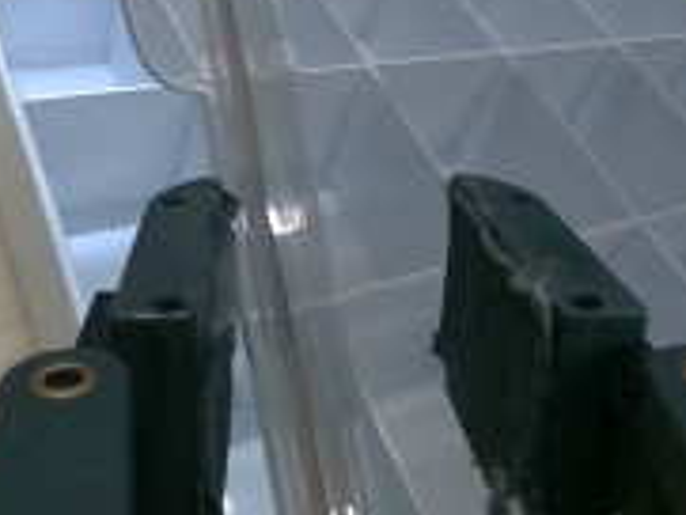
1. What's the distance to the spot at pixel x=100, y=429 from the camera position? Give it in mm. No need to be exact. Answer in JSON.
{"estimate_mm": 64}
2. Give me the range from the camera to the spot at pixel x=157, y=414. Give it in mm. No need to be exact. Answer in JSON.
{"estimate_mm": 76}
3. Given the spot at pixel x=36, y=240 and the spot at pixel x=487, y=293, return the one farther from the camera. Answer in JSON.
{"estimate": "spot at pixel x=36, y=240"}
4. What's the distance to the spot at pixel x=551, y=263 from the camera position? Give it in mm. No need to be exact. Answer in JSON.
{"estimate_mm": 86}
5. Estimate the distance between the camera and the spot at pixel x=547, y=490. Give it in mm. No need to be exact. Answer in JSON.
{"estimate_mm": 82}
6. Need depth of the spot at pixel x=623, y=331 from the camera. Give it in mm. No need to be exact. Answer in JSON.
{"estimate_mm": 77}
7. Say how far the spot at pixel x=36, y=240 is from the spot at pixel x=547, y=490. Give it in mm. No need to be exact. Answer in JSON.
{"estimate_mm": 145}
